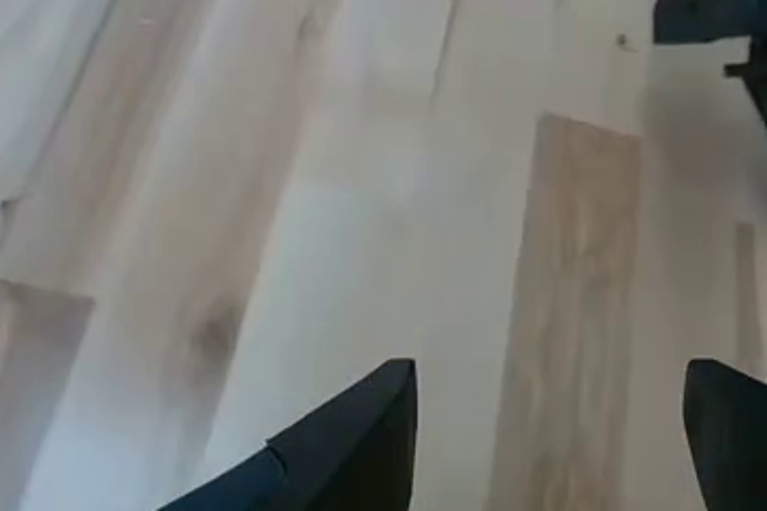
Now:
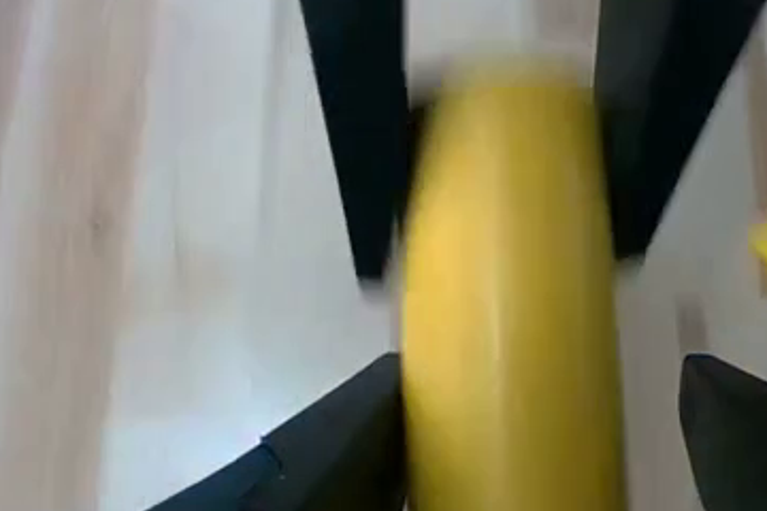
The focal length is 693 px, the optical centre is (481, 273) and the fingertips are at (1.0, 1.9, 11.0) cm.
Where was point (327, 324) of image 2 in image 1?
[488, 167]
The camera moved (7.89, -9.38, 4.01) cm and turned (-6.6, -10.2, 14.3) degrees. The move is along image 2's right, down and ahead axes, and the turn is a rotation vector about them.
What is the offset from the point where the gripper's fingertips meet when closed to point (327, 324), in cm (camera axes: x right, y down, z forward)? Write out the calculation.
In image 1: (488, 167)
Lens distortion: small
With the camera's turn undone = (488, 167) rotated by (6.6, 10.2, -14.3) degrees = (576, 68)
Shift in y = 68 - 324 = -256 px
Pixels from centre = 68 - 273 = -205 px
Depth = (focal length × move down - pixels from centre × move ahead) / shift = (693 × (-9.38) - (-205) × 4.01) / (-256) = (-6500.34 - (-822.05)) / (-256) = -5678.29 / (-256) = 22.2 cm
Right of the camera = (x - centre x) × depth / focal length = (327 - 481) × 22.2 / 693 = -4.9 cm
Down from the camera = (y - centre y) × depth / focal length = (324 - 273) × 22.2 / 693 = 1.6 cm
From the fingertips = (right, down, depth) - fingertips = (-4.9, 1.6, 22.2) - (1.0, 1.9, 11.0) = (-5.9, -0.3, 11.2) cm
Between the fingers? no
